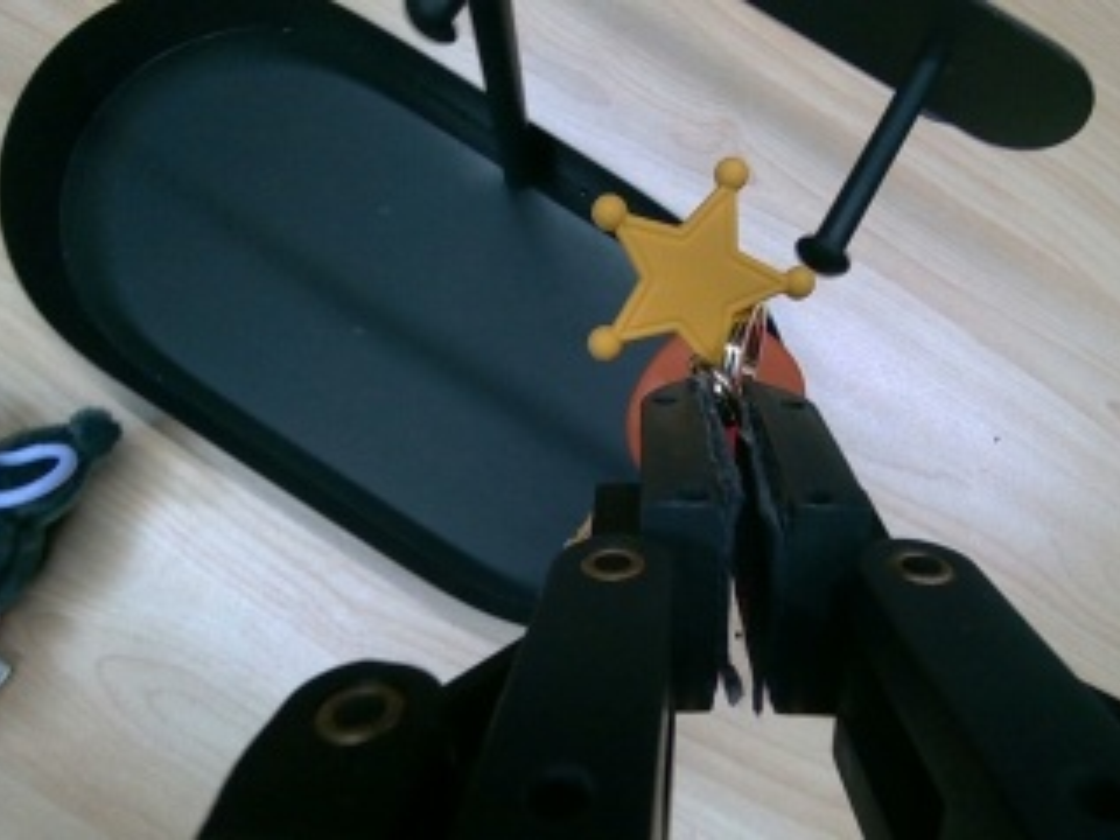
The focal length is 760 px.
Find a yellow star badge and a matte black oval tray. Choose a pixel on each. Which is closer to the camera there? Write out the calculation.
Yellow star badge: at (701, 285), depth ≈ 12.6 cm
Matte black oval tray: at (281, 253), depth ≈ 28.6 cm
Comparison: 12.6 < 28.6
Closer to the camera: yellow star badge
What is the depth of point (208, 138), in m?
0.29
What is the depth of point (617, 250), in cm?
29.6
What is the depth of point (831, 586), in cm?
8.1
